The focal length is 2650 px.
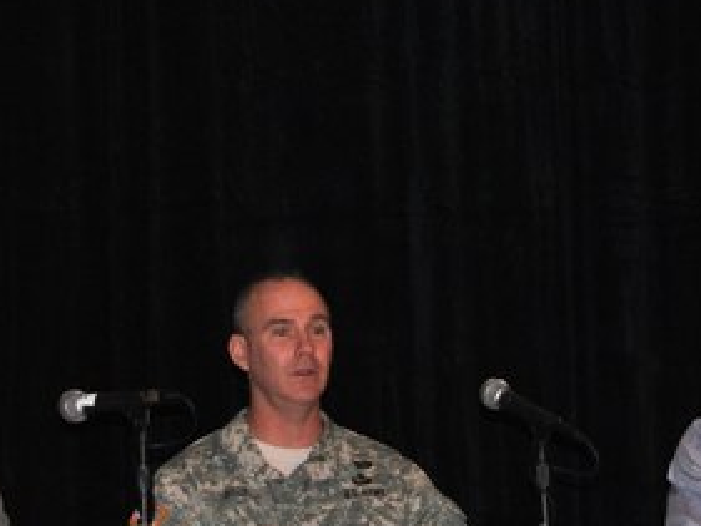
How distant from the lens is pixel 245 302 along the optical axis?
16.9 feet

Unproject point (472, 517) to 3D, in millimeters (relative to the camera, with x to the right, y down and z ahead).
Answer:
(262, 547, 5740)

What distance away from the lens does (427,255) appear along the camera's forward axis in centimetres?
582

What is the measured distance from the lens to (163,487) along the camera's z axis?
496 cm

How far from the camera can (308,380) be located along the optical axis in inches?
199

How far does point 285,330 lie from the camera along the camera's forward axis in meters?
5.07

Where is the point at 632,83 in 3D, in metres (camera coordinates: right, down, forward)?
(0.63, -0.41, 6.00)

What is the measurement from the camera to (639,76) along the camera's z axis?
6012 mm

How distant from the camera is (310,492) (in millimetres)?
5046

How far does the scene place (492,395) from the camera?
4.05 meters

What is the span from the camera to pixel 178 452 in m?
5.46
